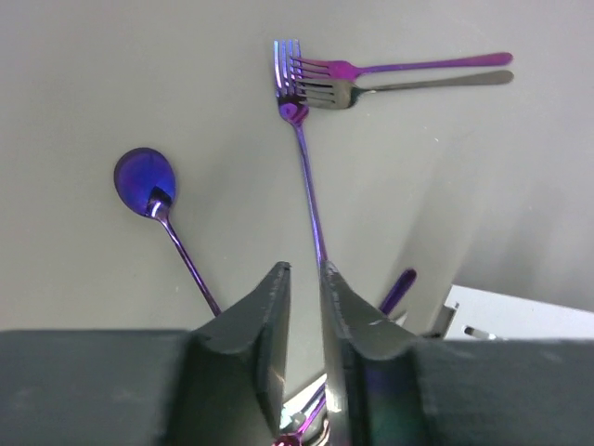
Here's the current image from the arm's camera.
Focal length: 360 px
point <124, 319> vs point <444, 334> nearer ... point <124, 319>
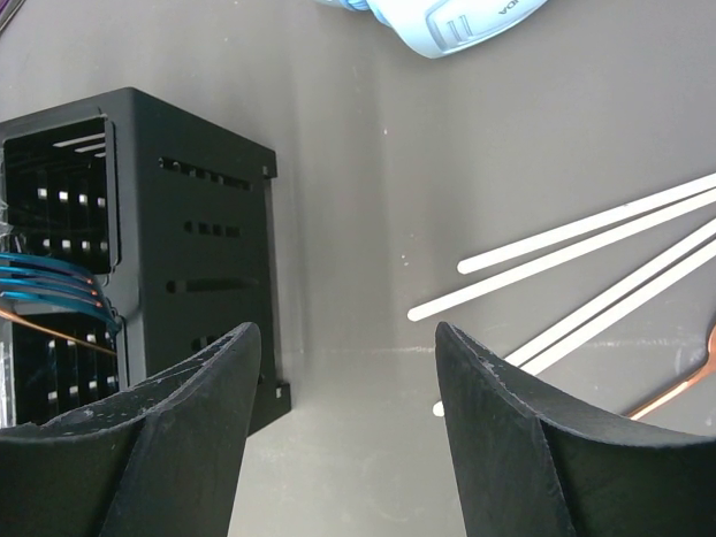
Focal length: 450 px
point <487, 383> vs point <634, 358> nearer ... point <487, 383>
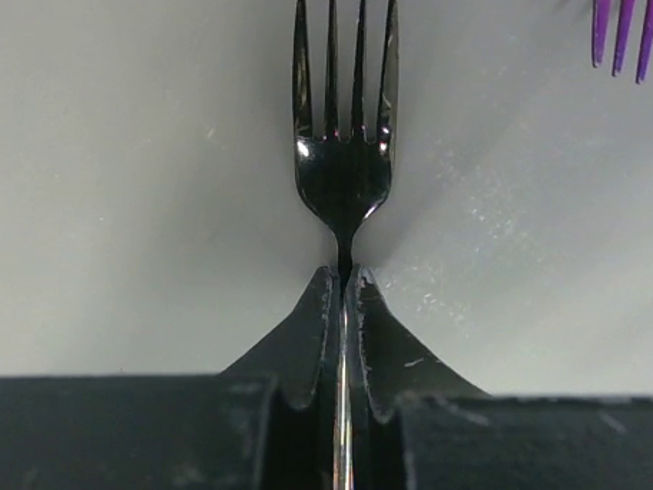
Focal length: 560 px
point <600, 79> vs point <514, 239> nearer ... point <600, 79>
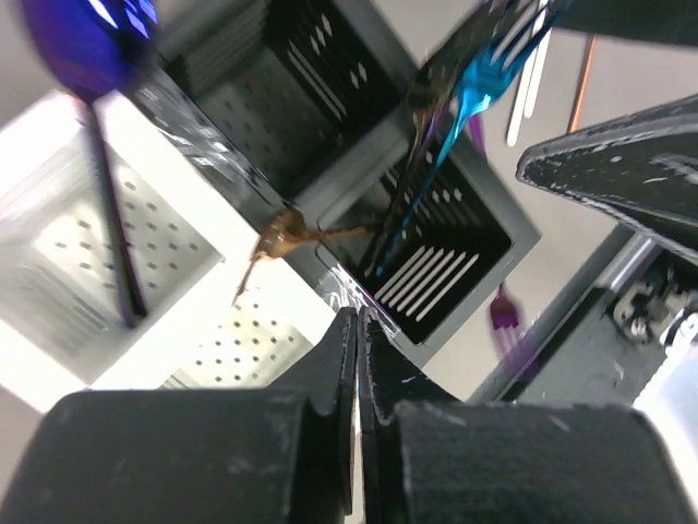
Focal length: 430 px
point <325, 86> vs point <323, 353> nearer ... point <323, 353>
